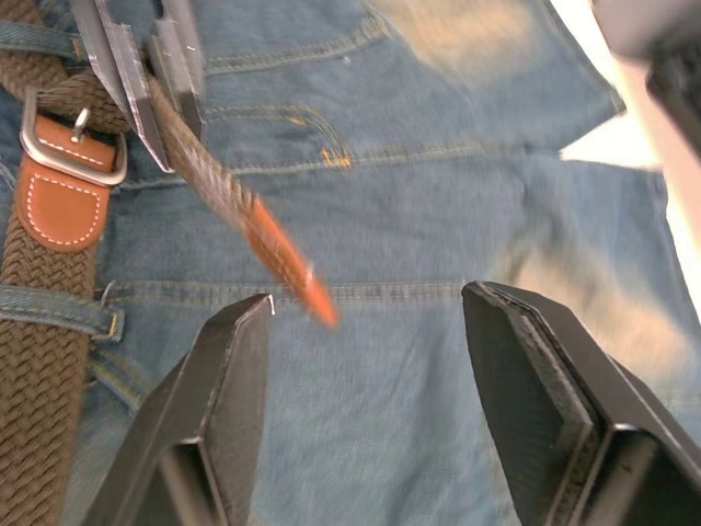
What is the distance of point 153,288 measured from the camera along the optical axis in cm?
20.8

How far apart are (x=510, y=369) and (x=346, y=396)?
0.168m

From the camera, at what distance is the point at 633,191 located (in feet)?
1.224

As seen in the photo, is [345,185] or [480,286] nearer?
[480,286]

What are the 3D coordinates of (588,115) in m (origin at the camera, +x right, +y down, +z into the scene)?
(0.214, -0.131, 0.389)

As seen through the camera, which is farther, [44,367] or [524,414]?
[44,367]

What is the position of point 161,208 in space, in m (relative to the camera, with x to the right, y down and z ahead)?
(-0.098, -0.026, 0.222)

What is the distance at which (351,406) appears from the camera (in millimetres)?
230

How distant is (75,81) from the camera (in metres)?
0.199

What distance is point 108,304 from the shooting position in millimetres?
194

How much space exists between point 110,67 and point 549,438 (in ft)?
0.571

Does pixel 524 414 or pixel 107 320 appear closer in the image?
pixel 524 414

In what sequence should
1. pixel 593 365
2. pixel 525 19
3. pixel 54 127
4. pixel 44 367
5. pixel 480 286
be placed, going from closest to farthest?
pixel 593 365 < pixel 480 286 < pixel 44 367 < pixel 54 127 < pixel 525 19

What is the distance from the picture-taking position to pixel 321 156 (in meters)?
0.269

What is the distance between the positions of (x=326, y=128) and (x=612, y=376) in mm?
244

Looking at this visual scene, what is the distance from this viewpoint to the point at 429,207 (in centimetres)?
28.7

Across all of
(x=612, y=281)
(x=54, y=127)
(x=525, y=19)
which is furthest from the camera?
(x=525, y=19)

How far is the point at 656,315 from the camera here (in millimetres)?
335

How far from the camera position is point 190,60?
0.555 ft

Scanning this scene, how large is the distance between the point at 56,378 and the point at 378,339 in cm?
15.3

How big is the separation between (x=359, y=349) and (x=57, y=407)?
141mm

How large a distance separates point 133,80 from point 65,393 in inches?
4.71

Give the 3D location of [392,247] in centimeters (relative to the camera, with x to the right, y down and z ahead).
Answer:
(2.5, -0.8, 26.9)
